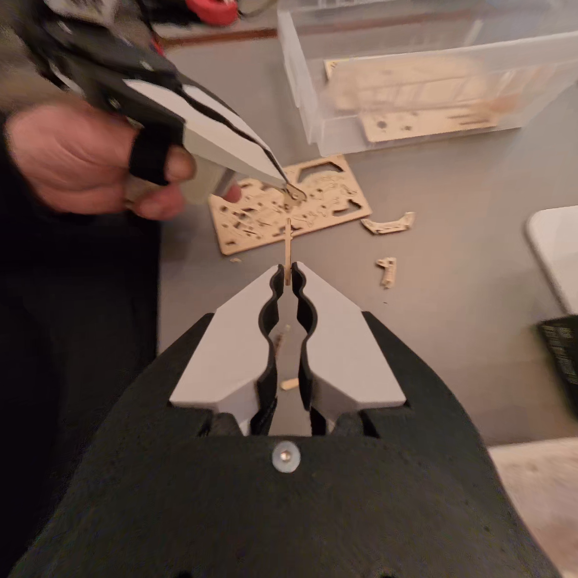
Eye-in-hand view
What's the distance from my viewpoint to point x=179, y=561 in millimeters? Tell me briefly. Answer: Point x=179, y=561 sits about 37mm away.
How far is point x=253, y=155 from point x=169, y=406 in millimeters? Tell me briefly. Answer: approx 145mm
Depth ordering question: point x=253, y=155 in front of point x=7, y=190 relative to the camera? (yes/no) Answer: yes
